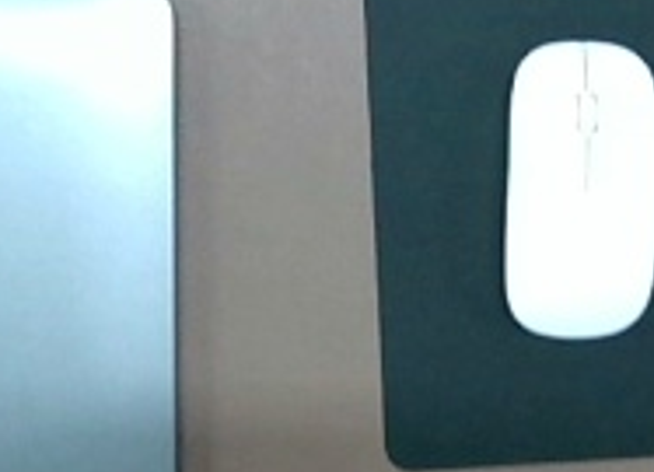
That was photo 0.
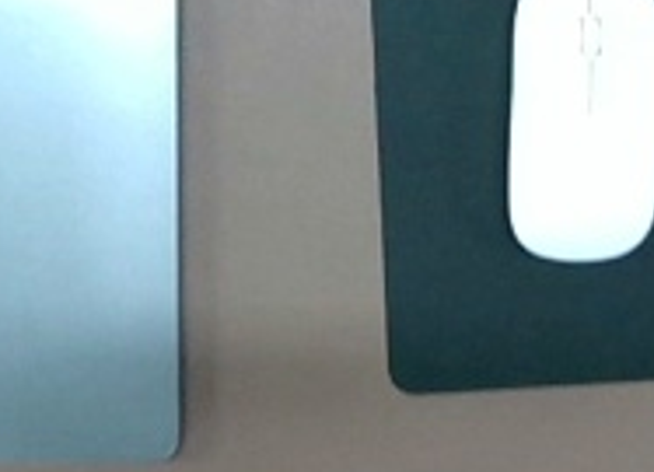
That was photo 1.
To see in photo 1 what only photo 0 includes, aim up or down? up
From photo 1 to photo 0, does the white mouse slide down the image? yes
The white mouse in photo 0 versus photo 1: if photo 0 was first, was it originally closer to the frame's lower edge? yes
